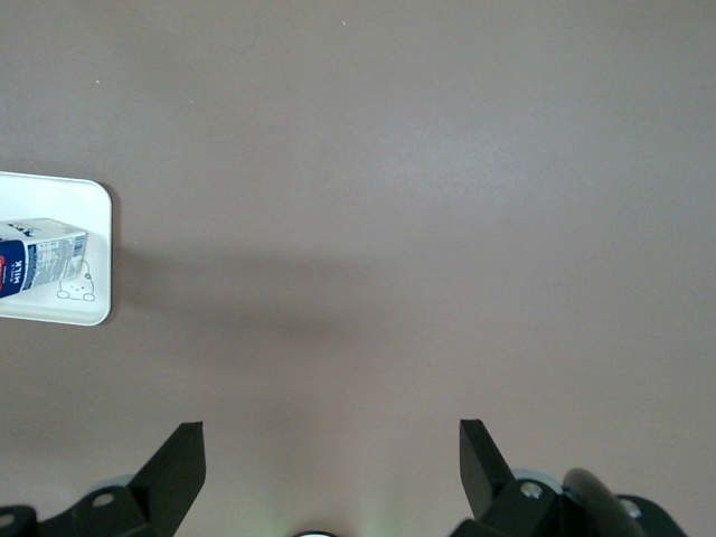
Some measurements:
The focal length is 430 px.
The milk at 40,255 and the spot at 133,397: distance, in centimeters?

About 26.2 centimeters, straight-line.

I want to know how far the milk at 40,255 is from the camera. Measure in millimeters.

About 572 millimeters from the camera.

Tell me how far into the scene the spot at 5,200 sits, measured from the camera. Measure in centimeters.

64.2 centimeters.

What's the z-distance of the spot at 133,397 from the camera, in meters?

Somewhere near 0.691 meters.

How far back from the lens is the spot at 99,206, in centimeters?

Depth: 63.6 centimeters.

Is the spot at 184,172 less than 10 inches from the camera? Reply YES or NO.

NO

